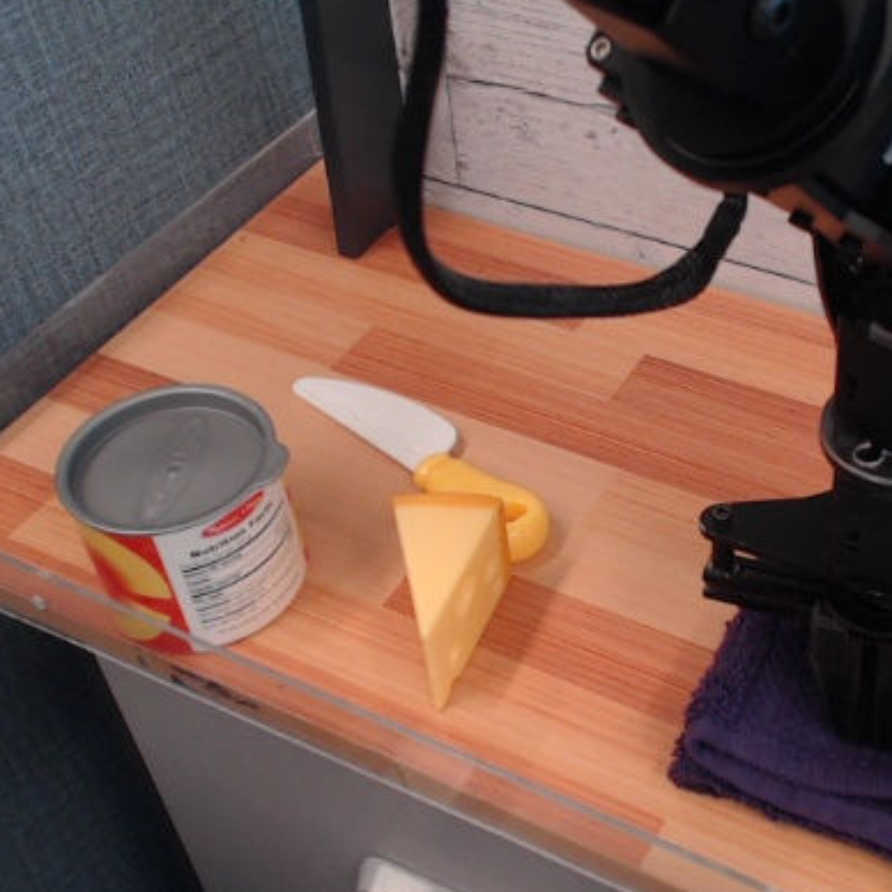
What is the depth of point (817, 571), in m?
0.358
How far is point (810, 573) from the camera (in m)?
0.360
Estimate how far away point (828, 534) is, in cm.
36.6
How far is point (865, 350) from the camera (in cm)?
30.8
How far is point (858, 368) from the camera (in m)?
0.313
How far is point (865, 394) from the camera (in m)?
0.316
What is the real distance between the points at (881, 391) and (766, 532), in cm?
6.8
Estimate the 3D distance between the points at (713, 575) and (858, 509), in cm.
5.9
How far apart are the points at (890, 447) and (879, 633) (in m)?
0.072
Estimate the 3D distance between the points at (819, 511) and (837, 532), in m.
0.029
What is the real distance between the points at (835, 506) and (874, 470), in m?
0.025
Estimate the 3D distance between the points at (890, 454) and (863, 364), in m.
0.023
